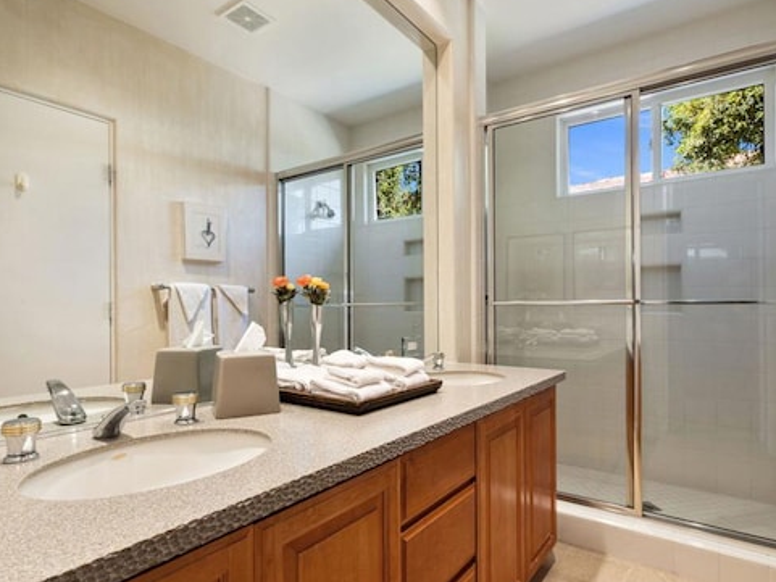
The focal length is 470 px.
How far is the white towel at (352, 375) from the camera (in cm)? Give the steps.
Opposite edges: (327, 372), (384, 377)
Actual size: about 16.2 cm
Apparent size = sqrt((384 - 327)^2 + (377 - 372)^2) = 57 px
Depth = focal length * actual size / apparent size = 470 * 16.2 / 57 = 133.6 cm
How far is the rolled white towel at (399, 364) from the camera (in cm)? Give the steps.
Opposite edges: (366, 363), (425, 368)
Actual size: about 19.1 cm
Apparent size = sqrt((425 - 366)^2 + (368 - 363)^2) = 59 px
Depth = focal length * actual size / apparent size = 470 * 19.1 / 59 = 152.2 cm
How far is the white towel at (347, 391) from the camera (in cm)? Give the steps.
Opposite edges: (310, 388), (390, 393)
Actual size: about 21.4 cm
Apparent size = sqrt((390 - 310)^2 + (393 - 388)^2) = 80 px
Depth = focal length * actual size / apparent size = 470 * 21.4 / 80 = 125.7 cm
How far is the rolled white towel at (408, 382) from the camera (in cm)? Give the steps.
Opposite edges: (391, 384), (429, 375)
Actual size: about 11.8 cm
Apparent size = sqrt((429 - 391)^2 + (384 - 375)^2) = 39 px
Depth = focal length * actual size / apparent size = 470 * 11.8 / 39 = 142.2 cm
